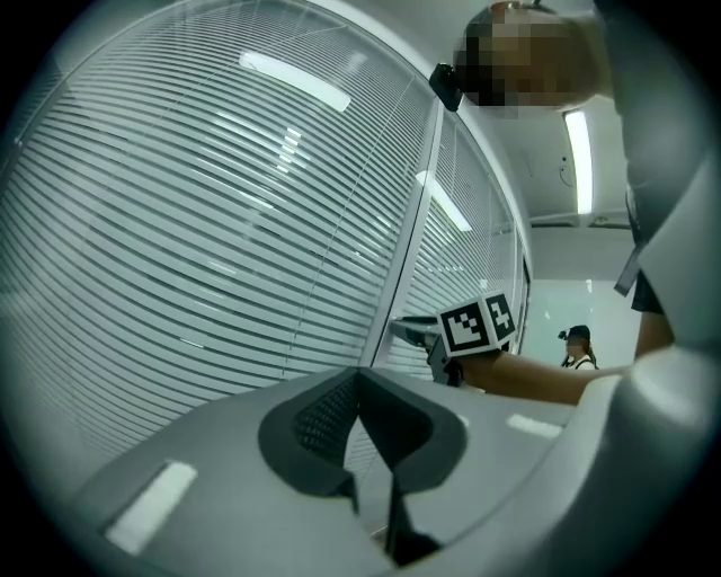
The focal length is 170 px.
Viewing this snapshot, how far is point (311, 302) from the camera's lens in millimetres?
287

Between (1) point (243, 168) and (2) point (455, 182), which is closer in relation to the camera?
(1) point (243, 168)

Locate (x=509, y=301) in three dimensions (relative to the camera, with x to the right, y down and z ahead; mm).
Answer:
(999, 95, 914)

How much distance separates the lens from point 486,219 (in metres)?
0.707

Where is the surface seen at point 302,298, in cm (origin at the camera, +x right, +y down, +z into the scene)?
(-9.6, 1.8, 27.8)

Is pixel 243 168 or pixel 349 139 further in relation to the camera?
pixel 349 139

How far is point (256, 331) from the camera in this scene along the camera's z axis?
0.780 feet

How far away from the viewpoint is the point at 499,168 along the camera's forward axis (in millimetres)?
963

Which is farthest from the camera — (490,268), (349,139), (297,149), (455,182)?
(490,268)

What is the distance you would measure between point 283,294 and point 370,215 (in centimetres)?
23.5

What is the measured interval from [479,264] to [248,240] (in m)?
0.796

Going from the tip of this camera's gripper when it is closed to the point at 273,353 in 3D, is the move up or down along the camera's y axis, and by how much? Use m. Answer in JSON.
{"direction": "down", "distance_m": 0.055}

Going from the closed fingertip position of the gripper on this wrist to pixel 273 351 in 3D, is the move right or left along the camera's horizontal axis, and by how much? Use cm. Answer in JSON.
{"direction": "left", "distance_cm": 14.9}

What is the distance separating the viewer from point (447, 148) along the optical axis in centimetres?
53.7

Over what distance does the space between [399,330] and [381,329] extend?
0.183 feet

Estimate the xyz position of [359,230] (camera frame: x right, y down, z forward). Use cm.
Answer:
(0.1, -11.5, 33.4)

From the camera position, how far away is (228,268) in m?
0.214

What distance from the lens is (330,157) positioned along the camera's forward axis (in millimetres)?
290

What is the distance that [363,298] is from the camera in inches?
13.54

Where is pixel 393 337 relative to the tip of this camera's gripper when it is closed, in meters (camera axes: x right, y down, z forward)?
(0.064, 0.053, 0.238)

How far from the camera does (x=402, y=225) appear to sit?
393 millimetres

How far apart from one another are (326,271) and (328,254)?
0.102 ft

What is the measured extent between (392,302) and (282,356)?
0.233m

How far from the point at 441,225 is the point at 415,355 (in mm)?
392

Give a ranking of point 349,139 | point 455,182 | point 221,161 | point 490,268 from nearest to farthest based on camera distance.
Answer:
point 221,161 → point 349,139 → point 455,182 → point 490,268

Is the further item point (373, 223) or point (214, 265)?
point (373, 223)

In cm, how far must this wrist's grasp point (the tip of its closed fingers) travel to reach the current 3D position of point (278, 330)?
20.3
